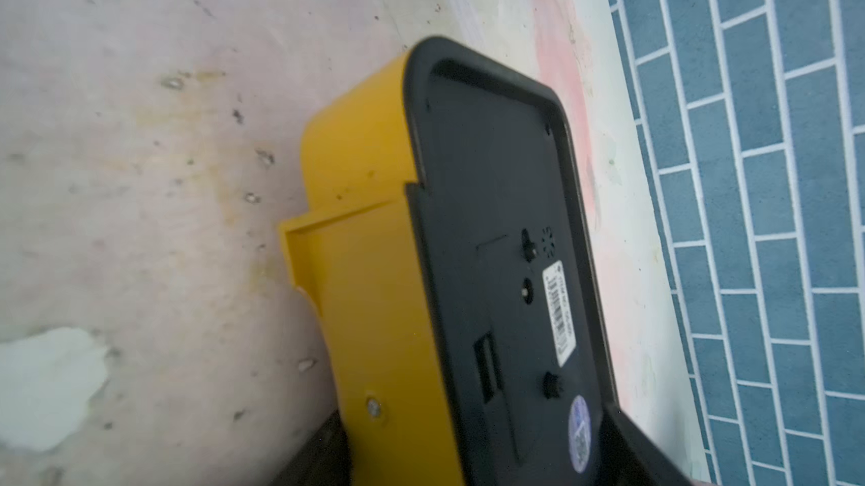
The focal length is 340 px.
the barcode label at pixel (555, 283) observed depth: 12 cm
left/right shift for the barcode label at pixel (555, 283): right 3 cm
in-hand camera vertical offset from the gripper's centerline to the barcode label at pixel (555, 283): up 2 cm
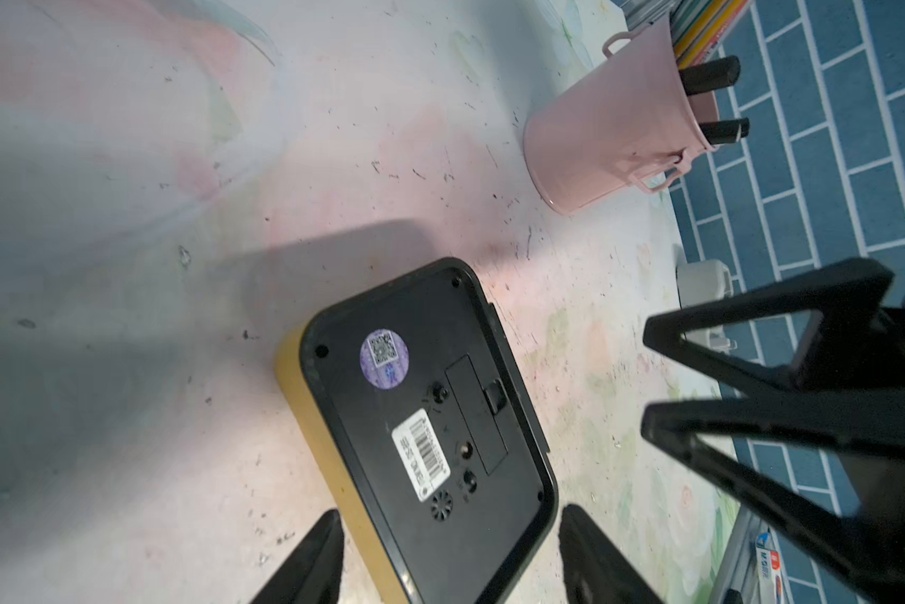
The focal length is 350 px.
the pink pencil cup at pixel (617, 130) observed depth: 25 cm
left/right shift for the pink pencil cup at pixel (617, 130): right 12 cm
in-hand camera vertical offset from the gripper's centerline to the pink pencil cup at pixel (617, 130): up 8 cm
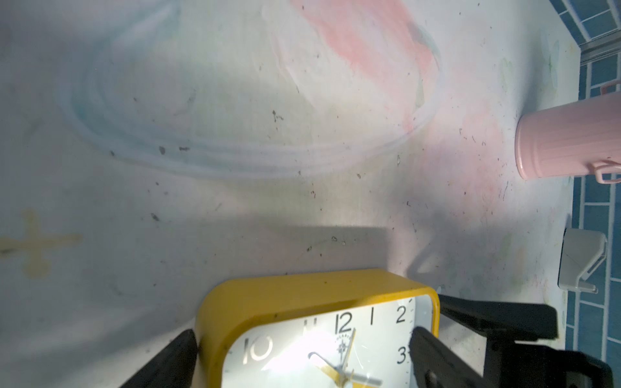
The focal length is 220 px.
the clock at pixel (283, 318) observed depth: 9 cm
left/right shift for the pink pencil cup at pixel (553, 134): right 32 cm
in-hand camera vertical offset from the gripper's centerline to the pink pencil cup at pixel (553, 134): up 4 cm
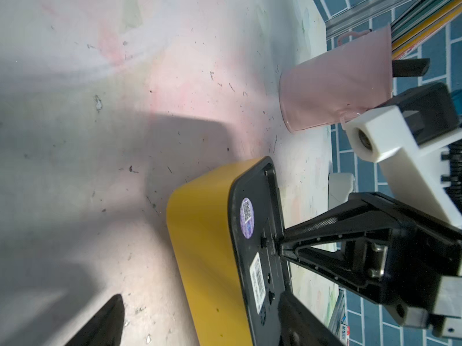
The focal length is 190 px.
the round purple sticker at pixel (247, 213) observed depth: 10 cm
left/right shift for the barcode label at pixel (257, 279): right 3 cm
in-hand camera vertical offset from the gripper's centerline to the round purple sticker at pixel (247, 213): up 3 cm
